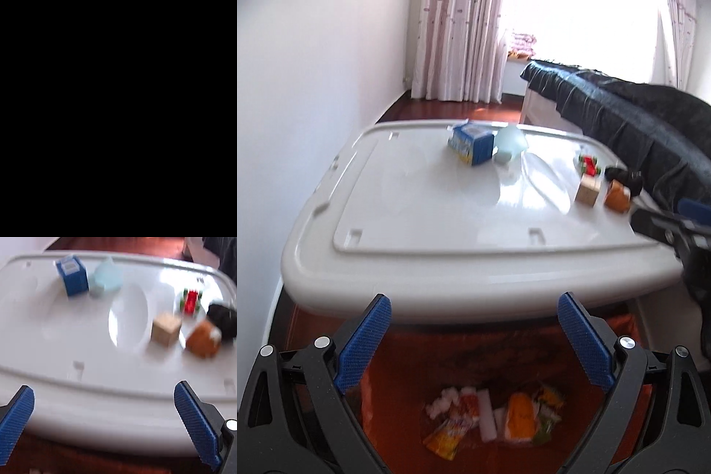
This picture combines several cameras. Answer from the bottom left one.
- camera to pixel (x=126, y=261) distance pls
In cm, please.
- 46.6 cm
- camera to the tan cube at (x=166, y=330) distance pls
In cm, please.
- 28.4 cm
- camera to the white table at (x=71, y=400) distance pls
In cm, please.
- 24.2 cm
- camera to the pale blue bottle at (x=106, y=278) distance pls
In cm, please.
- 36.4 cm
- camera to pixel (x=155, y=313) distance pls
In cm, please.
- 35.4 cm
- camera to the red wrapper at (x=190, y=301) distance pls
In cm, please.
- 35.6 cm
